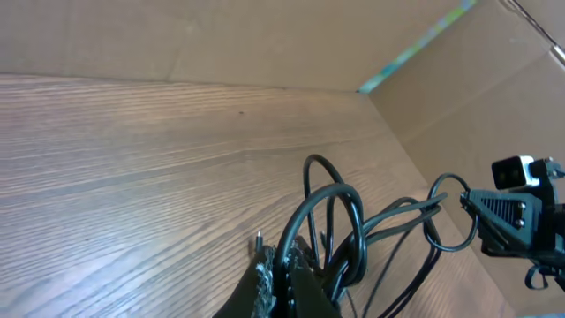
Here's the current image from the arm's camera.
Q1. Ranking the cardboard walls @ (221,35) and point (51,284) by distance from the camera, which comes out farther?
A1. The cardboard walls @ (221,35) sits farther back.

Q2. Of point (532,169) and point (494,31), which has the smaller depth?
A2. Point (532,169) is closer to the camera.

Q3. Roughly how far is the cardboard walls @ (221,35) from point (494,31) in the actual scene (inches)?
A3. Roughly 29 inches.

Q4. In this picture, how far from the camera is point (51,303) (inches)?
A4. 10 inches or so.

Q5. Point (88,183) is it farther from camera than point (282,164)?
A5. No.

Q6. What is the distance between point (372,263) and point (88,183), measured point to point (inches)?
A6. Close to 20 inches.

Q7. Give an estimate of the distance between point (532,169) and point (282,164). (in inches)
A7. My estimate is 15 inches.

